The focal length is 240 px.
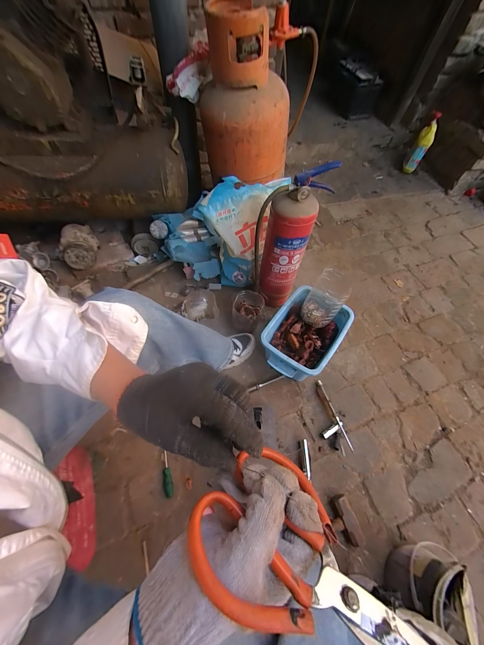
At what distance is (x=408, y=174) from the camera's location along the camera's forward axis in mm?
1305

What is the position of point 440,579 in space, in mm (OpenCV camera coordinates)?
(374, 484, 461)

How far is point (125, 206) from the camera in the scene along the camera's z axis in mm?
904

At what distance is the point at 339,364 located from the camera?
81.5 centimetres

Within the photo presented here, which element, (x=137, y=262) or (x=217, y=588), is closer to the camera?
(x=217, y=588)

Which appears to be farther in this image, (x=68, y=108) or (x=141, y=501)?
(x=68, y=108)

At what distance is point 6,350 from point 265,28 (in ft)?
3.13

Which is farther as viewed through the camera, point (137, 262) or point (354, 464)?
point (137, 262)

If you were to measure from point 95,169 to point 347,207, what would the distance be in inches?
42.76

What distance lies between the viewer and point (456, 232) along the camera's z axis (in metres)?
1.12

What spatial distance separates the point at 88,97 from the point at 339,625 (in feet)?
4.73

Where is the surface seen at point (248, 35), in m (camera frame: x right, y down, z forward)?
(0.019, -0.796, 0.679)

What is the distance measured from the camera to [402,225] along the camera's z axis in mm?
1141

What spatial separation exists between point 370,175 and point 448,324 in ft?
2.92

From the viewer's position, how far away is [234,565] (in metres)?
0.16

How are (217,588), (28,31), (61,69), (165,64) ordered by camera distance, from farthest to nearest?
(165,64) > (61,69) > (28,31) > (217,588)

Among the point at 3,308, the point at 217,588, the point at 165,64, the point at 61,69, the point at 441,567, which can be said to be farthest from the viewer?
the point at 165,64

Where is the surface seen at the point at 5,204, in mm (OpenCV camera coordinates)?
(-779, -391, 808)

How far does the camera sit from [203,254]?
3.198ft

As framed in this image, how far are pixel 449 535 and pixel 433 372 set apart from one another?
43.3 centimetres

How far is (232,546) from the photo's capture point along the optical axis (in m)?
0.17

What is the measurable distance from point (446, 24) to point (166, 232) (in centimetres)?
160.9

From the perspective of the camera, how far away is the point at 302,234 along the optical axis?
2.154ft
